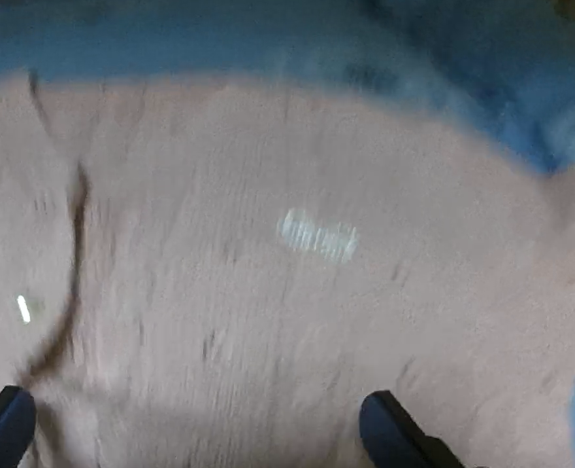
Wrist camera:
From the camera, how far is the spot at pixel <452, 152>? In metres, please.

0.219

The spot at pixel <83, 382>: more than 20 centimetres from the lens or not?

no

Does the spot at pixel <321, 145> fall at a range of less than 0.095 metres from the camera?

no

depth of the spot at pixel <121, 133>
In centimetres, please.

20.2

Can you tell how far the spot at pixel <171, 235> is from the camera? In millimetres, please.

157

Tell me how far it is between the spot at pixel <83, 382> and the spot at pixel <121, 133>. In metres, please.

0.142

